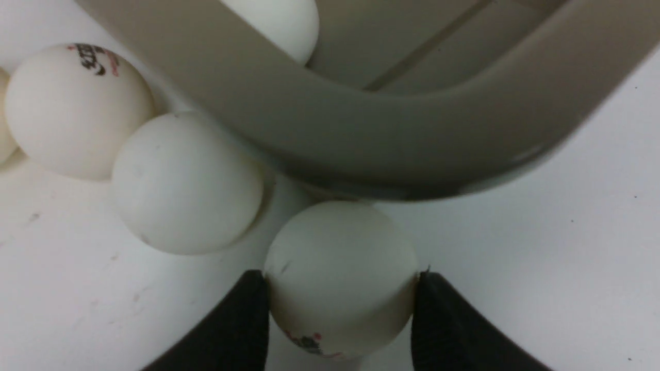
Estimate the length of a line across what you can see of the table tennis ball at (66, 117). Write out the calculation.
True span ≈ 3.7 cm
Edge pixels: (35, 161), (113, 53)
Span in pixels = √((113 - 35)² + (161 - 53)²) = 133 px
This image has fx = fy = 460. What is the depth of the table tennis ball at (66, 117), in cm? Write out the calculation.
Depth = focal length · true span / span in pixels = 460 · 3.7 / 133 = 12.8 cm
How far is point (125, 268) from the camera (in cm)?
13.6
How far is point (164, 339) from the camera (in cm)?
12.6
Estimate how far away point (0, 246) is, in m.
0.137
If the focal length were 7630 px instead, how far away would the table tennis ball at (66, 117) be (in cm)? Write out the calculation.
Depth = focal length · true span / span in pixels = 7630 · 3.7 / 133 = 212.3 cm
